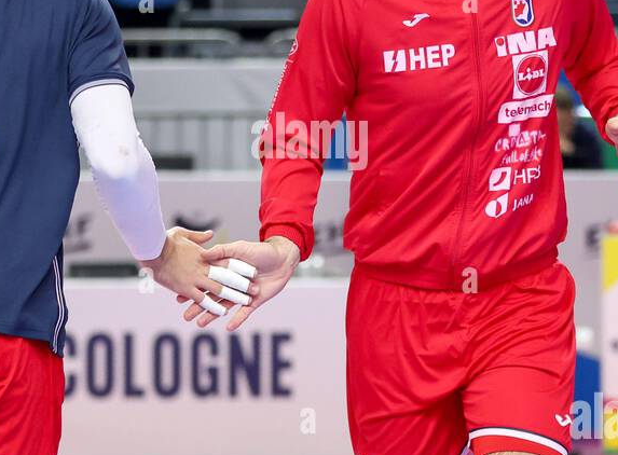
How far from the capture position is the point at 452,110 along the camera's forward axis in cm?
465

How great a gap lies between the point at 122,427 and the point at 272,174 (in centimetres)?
634

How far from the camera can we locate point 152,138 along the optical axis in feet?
39.9

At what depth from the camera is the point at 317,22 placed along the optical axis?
186 inches

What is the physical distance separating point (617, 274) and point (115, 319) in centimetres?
285

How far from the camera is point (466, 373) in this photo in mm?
4585

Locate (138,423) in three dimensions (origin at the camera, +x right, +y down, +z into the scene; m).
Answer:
(-0.96, 1.10, 10.84)

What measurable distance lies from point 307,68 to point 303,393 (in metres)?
6.29

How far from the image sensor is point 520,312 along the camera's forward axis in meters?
4.61

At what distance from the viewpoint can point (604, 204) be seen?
11413mm

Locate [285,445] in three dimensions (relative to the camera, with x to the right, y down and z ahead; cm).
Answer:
(-13, 124, 1090)

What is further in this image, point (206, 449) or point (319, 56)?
point (206, 449)

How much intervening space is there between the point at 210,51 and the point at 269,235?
8531 millimetres

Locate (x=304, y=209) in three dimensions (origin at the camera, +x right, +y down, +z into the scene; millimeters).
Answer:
(-11, -43, 4676)

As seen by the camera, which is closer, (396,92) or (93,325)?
(396,92)

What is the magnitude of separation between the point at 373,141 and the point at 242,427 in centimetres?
627

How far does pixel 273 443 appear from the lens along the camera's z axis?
1089cm

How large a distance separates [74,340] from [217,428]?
0.94m

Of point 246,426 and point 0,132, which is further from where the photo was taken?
point 246,426

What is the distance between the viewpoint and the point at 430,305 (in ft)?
15.3

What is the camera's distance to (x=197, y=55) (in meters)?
13.1
